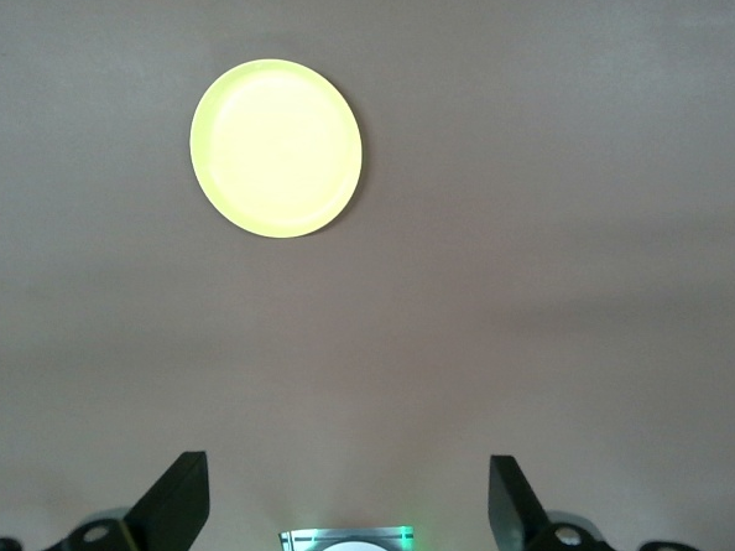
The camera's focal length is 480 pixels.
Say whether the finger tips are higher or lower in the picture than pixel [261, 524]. higher
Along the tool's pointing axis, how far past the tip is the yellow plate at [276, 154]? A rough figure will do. 15 inches
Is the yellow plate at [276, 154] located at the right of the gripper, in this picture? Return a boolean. false
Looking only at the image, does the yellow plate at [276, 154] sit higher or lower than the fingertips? higher
